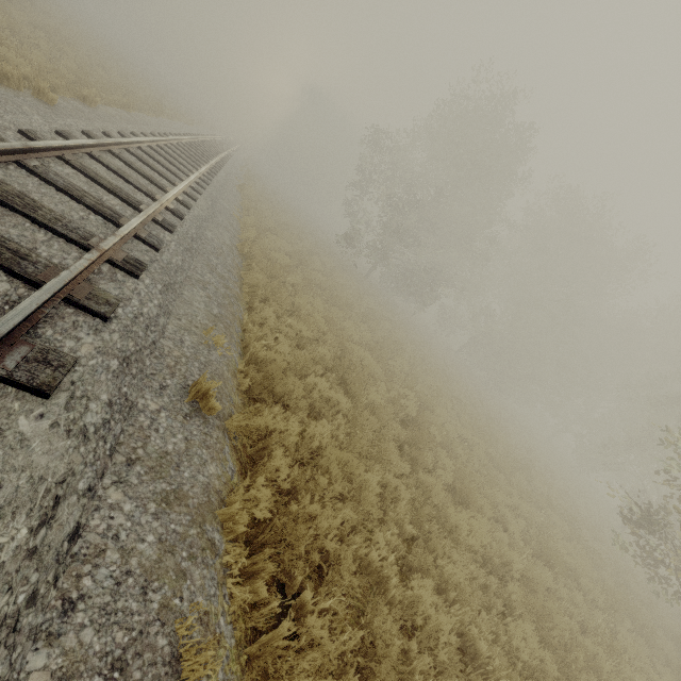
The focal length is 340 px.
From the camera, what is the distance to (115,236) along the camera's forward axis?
14.6 ft

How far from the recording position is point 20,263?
321 cm

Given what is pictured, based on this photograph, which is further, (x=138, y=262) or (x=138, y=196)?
(x=138, y=196)

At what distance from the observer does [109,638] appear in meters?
1.87

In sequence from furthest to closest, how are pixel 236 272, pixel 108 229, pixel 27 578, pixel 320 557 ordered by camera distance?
pixel 236 272, pixel 108 229, pixel 320 557, pixel 27 578

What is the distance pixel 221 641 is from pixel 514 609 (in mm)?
5506

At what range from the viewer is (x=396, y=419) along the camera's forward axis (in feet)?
30.4

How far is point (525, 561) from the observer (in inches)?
288

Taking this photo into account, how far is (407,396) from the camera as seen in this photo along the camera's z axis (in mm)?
10672

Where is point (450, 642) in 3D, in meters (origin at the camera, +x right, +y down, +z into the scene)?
(1.21, 3.30, 3.73)

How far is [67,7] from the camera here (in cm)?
2969

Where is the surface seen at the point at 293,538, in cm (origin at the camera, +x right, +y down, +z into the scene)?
(-46, 194, 333)

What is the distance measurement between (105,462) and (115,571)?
0.78 m

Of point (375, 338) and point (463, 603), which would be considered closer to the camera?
point (463, 603)

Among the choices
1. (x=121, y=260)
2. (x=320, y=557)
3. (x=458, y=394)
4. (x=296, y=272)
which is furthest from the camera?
(x=458, y=394)

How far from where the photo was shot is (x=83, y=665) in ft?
5.69

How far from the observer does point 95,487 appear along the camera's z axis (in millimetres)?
2375

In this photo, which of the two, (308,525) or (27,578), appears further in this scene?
(308,525)

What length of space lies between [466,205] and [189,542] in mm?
30387

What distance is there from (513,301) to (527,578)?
32620mm

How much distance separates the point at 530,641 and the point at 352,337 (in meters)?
8.36

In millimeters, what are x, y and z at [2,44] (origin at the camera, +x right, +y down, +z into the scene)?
(-8503, -7459, 8570)
